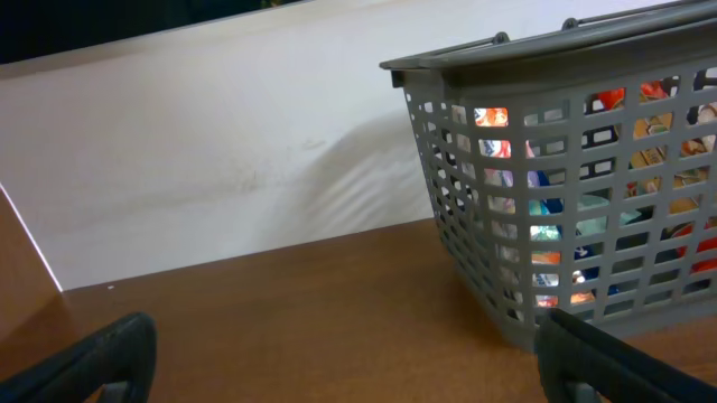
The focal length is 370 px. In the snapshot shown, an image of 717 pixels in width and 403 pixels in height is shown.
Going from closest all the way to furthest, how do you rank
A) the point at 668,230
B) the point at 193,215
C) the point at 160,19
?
the point at 668,230, the point at 160,19, the point at 193,215

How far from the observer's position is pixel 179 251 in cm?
65.0

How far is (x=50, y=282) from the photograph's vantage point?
64.2 centimetres

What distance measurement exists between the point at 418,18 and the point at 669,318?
481 mm

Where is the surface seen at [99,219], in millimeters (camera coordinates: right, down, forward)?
(-449, 30, 622)

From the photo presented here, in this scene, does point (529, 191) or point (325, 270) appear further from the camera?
point (325, 270)

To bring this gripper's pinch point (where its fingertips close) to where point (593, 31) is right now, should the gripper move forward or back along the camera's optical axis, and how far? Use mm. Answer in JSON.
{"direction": "forward", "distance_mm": 96}

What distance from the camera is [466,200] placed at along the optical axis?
1.050 ft

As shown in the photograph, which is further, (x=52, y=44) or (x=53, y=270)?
(x=53, y=270)

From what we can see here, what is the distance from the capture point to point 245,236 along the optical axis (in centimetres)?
64.8

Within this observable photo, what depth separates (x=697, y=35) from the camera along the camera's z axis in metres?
0.201

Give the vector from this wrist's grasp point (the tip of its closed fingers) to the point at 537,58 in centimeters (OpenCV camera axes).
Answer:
(10.0, -11.4, 10.5)

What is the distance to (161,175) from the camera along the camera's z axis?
0.602 m

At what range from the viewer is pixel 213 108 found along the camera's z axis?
57.0cm

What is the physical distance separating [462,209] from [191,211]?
478 millimetres

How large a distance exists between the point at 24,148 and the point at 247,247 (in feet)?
1.254

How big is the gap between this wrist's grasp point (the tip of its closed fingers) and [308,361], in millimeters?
332

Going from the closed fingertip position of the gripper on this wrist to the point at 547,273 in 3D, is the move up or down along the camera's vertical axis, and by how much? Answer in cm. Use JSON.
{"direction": "down", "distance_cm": 2.3}

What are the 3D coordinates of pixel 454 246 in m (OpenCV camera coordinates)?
(0.112, 0.052, 0.431)

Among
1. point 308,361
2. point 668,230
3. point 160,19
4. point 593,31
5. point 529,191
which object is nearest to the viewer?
point 593,31

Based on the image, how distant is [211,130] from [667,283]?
0.600m

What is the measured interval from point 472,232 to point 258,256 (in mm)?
427

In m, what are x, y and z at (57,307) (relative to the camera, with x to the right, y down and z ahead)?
(-0.514, 0.179, 0.612)

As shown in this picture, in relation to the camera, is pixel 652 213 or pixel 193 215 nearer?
pixel 652 213

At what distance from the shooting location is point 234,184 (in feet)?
2.013

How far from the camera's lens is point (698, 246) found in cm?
30.0

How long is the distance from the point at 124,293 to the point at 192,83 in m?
0.369
